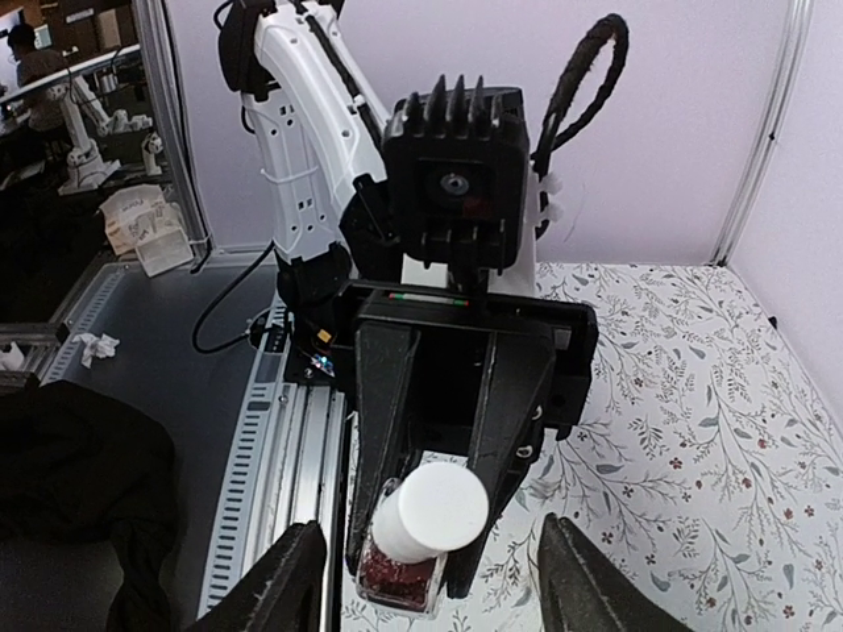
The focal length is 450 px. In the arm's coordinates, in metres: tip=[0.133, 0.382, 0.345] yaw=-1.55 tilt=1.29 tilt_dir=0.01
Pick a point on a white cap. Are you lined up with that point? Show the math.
White cap: at (435, 514)
Where the gripper would land if it went straight down: (429, 542)
Offset right in the picture ≈ 0.001 m
Offset up in the picture ≈ 0.001 m
Picture right, in the arm's axes = (cos(yaw), sin(yaw)) = (cos(-1.55), sin(-1.55)) = (0.021, -1.000)
Picture up, in the arm's axes = (-sin(yaw), cos(yaw)) = (1.000, 0.021)
Move = offset right · picture right + offset up · picture up = 0.001 · (0.021, -1.000) + 0.001 · (1.000, 0.021) = (0.001, -0.001) m
New position = tip + move = (0.133, 0.382) + (0.001, -0.001) = (0.134, 0.381) m
Length of the move = √(0.001² + (-0.001)²) = 0.001 m
Lined up (within 0.02 m)? 0.001 < 0.02, so yes
